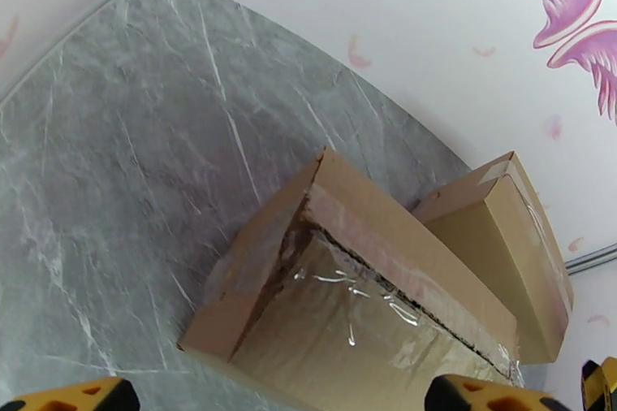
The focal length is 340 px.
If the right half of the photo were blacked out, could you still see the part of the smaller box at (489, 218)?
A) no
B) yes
A
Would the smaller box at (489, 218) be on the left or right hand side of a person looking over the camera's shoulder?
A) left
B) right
B
